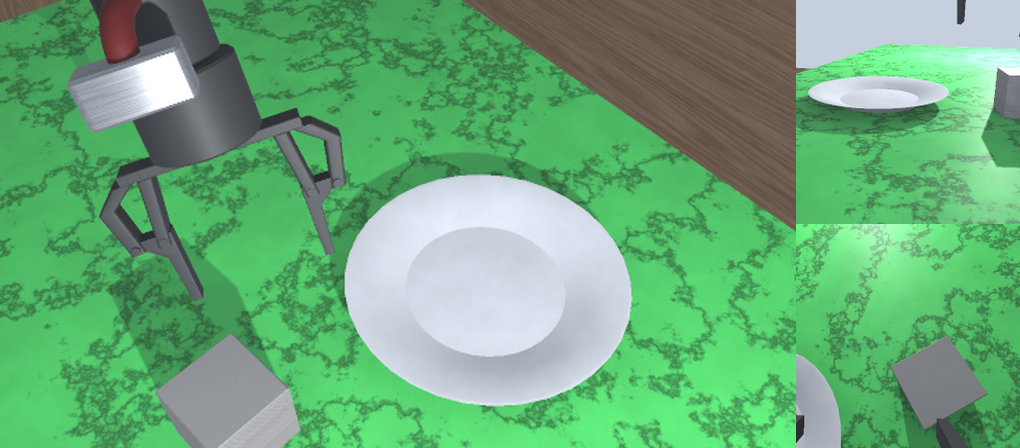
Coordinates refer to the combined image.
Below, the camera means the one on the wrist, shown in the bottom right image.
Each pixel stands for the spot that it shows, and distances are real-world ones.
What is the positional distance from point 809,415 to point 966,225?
308 millimetres

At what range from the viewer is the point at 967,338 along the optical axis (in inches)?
9.87

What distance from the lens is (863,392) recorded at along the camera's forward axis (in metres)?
0.24

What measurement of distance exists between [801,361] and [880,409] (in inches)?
4.02

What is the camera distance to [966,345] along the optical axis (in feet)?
0.81

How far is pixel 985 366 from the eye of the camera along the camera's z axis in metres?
0.24

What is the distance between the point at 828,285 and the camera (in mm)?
291

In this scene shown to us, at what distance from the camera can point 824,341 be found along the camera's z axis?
0.857 ft

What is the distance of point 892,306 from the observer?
27.2 centimetres

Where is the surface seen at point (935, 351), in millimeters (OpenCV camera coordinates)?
(23, 13, 189)

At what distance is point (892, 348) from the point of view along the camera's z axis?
25.2 cm

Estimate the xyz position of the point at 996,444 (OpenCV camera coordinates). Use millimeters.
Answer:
(81, 101, 211)

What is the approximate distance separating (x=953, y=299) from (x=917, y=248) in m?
0.09
